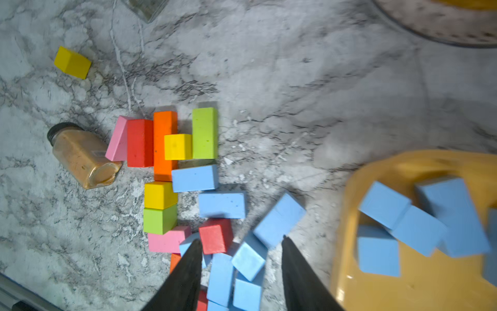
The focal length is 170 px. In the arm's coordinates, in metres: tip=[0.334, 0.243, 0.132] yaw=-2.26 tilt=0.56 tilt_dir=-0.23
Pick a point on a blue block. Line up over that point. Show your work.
Blue block: pixel (287, 213)
Where the gripper would land: (270, 199)
Offset right in the image ≈ 0.021 m
Offset up in the image ≈ -0.010 m
Image right, in the arm's axes = (cos(yaw), sin(yaw)) = (cos(-2.26), sin(-2.26)) = (-0.636, -0.772)
Image up, in the arm's axes = (-sin(yaw), cos(yaw)) = (0.772, -0.636)
Move = offset right × image right + offset up × image up = 0.021 × (-0.636, -0.772) + (-0.010) × (0.772, -0.636) = (-0.021, -0.010) m
New position = tip + move = (0.334, 0.243) + (-0.021, -0.010) = (0.313, 0.233) m
Distance to move = √((-0.021)² + (-0.010)²) = 0.023 m
Already lined up (within 0.02 m)? 0.023 ≥ 0.02, so no
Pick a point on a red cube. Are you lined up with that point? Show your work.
Red cube: pixel (214, 230)
Where the gripper would land: (270, 199)
Offset right in the image ≈ -0.059 m
Offset up in the image ≈ -0.032 m
Image right, in the arm's axes = (cos(yaw), sin(yaw)) = (cos(-2.26), sin(-2.26)) = (-0.636, -0.772)
Image up, in the arm's axes = (-sin(yaw), cos(yaw)) = (0.772, -0.636)
Move = offset right × image right + offset up × image up = -0.059 × (-0.636, -0.772) + (-0.032) × (0.772, -0.636) = (0.013, 0.066) m
New position = tip + move = (0.334, 0.243) + (0.013, 0.066) = (0.347, 0.309) m
Distance to move = √(0.013² + 0.066²) = 0.067 m
Lined up (within 0.02 m)? 0.067 ≥ 0.02, so no
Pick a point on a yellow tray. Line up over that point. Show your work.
Yellow tray: pixel (440, 283)
Where the gripper would land: (270, 199)
Offset right in the image ≈ 0.160 m
Offset up in the image ≈ -0.061 m
Image right, in the arm's axes = (cos(yaw), sin(yaw)) = (cos(-2.26), sin(-2.26)) = (-0.636, -0.772)
Image up, in the arm's axes = (-sin(yaw), cos(yaw)) = (0.772, -0.636)
Move = offset right × image right + offset up × image up = 0.160 × (-0.636, -0.772) + (-0.061) × (0.772, -0.636) = (-0.149, -0.085) m
New position = tip + move = (0.334, 0.243) + (-0.149, -0.085) = (0.185, 0.158) m
Distance to move = √((-0.149)² + (-0.085)²) = 0.172 m
Already lined up (within 0.02 m)? 0.172 ≥ 0.02, so no
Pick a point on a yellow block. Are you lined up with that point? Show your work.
Yellow block: pixel (71, 62)
Where the gripper would land: (270, 199)
Offset right in the image ≈ -0.310 m
Offset up in the image ≈ 0.185 m
Image right, in the arm's axes = (cos(yaw), sin(yaw)) = (cos(-2.26), sin(-2.26)) = (-0.636, -0.772)
Image up, in the arm's axes = (-sin(yaw), cos(yaw)) = (0.772, -0.636)
Move = offset right × image right + offset up × image up = -0.310 × (-0.636, -0.772) + 0.185 × (0.772, -0.636) = (0.340, 0.122) m
New position = tip + move = (0.334, 0.243) + (0.340, 0.122) = (0.674, 0.365) m
Distance to move = √(0.340² + 0.122²) = 0.361 m
Lined up (within 0.02 m)? 0.361 ≥ 0.02, so no
